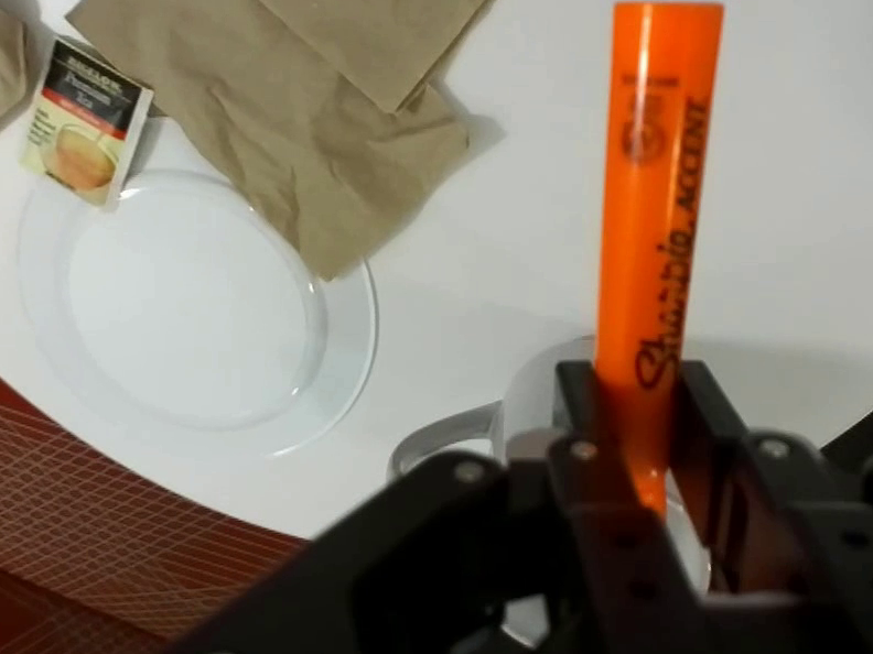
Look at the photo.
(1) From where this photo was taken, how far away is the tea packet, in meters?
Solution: 0.363 meters.
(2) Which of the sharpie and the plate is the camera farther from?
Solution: The plate.
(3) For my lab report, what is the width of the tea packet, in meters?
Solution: 0.052 meters.
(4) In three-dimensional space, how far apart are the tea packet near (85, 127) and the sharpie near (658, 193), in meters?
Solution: 0.317 meters.
